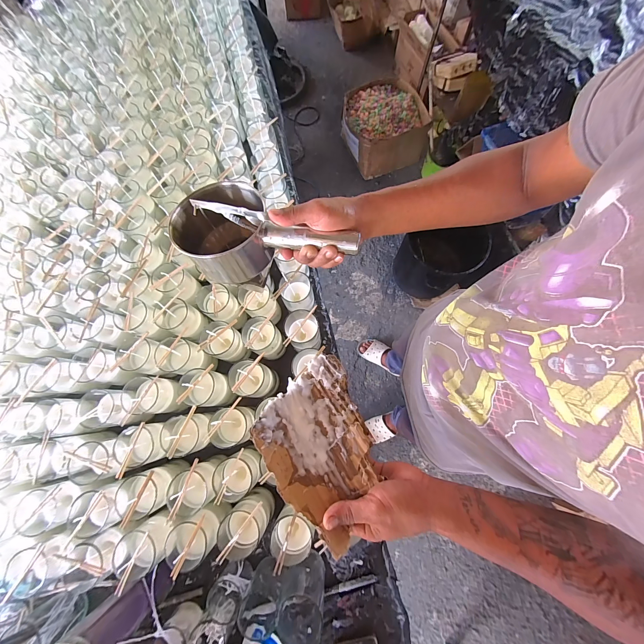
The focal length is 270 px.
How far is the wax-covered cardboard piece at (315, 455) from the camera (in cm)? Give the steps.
Edges: (271, 399), (348, 551)
Physical size ≈ 19.9 cm
Size in pixels = √((348 − 271)² + (551 − 399)²) = 170 px
Distance = focal length × physical size / size in pixels = 270 × 19.9 / 170 = 31.6 cm
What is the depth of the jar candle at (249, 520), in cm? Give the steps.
Edges: (262, 487), (220, 562)
Physical size ≈ 15.0 cm
Size in pixels = √((262 − 220)² + (562 − 487)²) = 86 px
Distance = focal length × physical size / size in pixels = 270 × 15.0 / 86 = 47.1 cm
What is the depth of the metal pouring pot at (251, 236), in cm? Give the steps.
Edges: (202, 187), (354, 254)
Physical size ≈ 23.1 cm
Size in pixels = √((354 − 202)² + (254 − 187)²) = 166 px
Distance = focal length × physical size / size in pixels = 270 × 23.1 / 166 = 37.6 cm
